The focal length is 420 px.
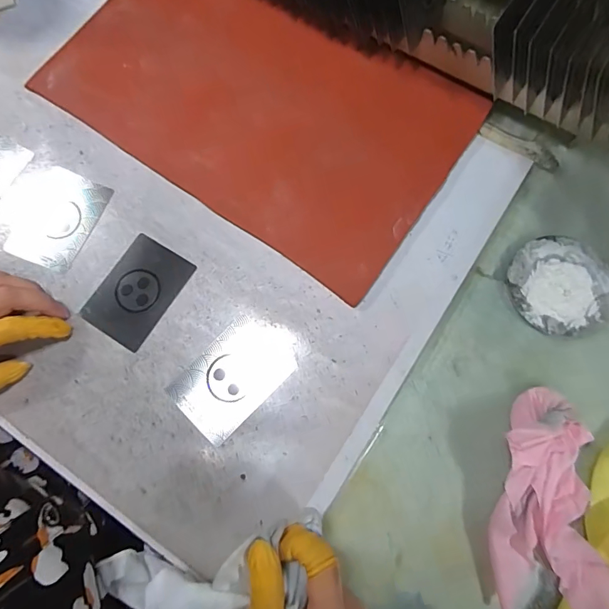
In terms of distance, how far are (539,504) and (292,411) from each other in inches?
7.16

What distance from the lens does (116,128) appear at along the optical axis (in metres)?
0.393

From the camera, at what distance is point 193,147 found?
382 millimetres

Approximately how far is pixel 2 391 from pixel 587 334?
1.539 feet

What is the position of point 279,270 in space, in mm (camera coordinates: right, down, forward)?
(-21, -28, 353)

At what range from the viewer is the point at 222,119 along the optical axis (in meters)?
0.391

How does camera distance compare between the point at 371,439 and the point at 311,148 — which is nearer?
the point at 371,439

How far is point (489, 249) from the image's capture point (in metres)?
0.356

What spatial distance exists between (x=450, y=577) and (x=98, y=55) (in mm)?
556

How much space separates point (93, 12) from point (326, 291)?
1.292 ft

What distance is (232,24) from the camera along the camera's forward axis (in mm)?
420

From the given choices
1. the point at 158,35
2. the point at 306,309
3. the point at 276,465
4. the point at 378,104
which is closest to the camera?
the point at 276,465

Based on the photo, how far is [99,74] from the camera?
1.346 feet

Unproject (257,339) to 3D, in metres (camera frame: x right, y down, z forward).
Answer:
(-0.038, 0.028, 0.339)

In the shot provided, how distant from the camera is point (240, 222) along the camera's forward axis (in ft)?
1.193

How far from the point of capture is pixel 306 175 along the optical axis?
364mm

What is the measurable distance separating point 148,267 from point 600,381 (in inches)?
14.86

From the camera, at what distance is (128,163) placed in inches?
15.11

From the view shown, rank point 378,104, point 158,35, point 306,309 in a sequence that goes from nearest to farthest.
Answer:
point 306,309 → point 378,104 → point 158,35

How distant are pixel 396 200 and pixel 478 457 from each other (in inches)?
8.48

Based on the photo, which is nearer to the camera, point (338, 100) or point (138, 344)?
point (138, 344)

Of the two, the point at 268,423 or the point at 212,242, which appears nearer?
the point at 268,423

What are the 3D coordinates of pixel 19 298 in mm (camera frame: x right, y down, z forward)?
(-215, -5, 316)
